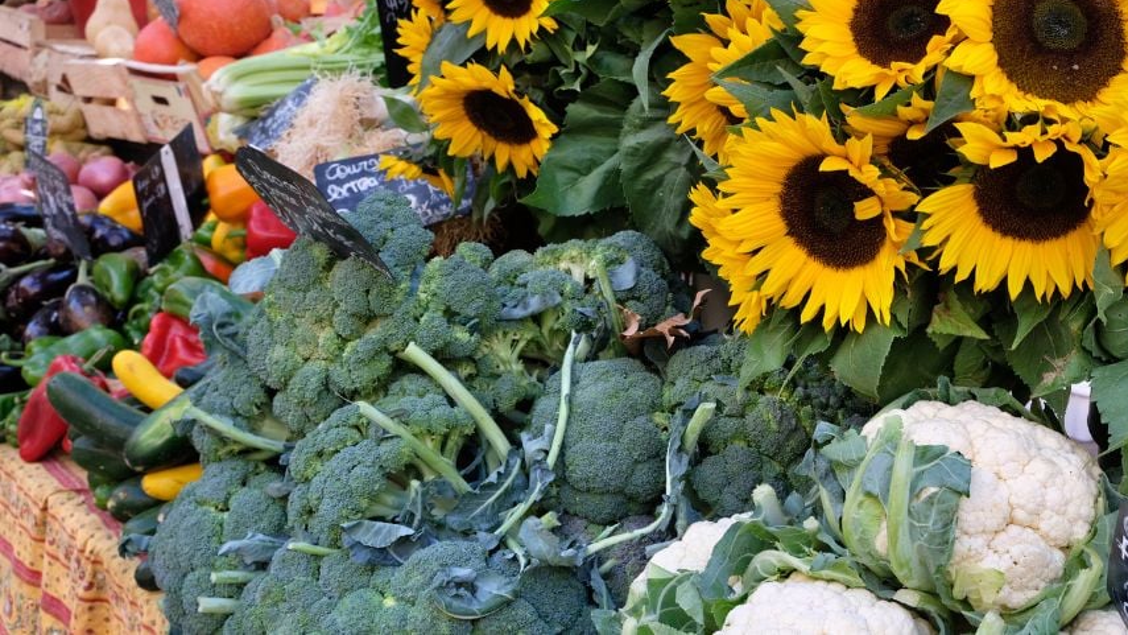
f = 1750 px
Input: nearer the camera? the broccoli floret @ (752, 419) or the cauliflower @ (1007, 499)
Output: the cauliflower
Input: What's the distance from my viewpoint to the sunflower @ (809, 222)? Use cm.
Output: 125.7 centimeters
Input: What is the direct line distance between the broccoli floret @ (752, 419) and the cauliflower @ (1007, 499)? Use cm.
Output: 27.0 centimeters
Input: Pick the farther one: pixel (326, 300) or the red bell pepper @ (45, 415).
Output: the red bell pepper @ (45, 415)
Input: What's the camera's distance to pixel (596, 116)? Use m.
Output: 1.659 meters
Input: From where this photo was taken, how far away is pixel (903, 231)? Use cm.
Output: 123.4 centimeters
